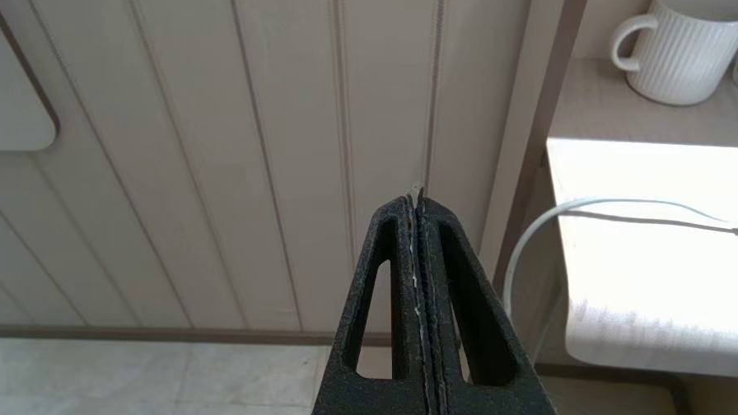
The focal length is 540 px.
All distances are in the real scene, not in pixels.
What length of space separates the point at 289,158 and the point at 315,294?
34.1cm

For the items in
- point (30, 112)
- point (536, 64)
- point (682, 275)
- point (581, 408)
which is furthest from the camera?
point (581, 408)

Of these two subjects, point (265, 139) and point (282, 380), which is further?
point (282, 380)

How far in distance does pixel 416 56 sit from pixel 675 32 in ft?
0.917

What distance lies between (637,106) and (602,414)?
0.743 metres

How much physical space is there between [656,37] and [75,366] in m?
1.193

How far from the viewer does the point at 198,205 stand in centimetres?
87.0

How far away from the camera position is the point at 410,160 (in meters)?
0.792

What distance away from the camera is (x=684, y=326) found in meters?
0.401

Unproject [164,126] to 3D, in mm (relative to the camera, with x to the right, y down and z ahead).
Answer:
(-286, -113, 757)

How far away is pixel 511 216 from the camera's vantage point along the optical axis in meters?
0.600

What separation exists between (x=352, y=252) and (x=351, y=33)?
1.342 ft

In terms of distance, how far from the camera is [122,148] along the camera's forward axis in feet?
2.587

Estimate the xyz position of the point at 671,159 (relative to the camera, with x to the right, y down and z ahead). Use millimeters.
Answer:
(283, -45, 506)

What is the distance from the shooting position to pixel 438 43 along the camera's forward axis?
657 millimetres

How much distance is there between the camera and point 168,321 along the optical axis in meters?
1.120

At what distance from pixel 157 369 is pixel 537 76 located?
3.182 feet

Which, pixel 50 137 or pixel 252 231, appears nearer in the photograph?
pixel 50 137

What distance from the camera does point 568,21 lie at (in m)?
0.437

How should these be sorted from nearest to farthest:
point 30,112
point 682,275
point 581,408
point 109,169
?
point 682,275 < point 30,112 < point 109,169 < point 581,408

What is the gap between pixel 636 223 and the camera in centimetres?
45.5

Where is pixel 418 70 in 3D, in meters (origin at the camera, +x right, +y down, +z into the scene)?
(0.062, -0.171, 0.684)

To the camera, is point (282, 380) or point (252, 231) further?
point (282, 380)
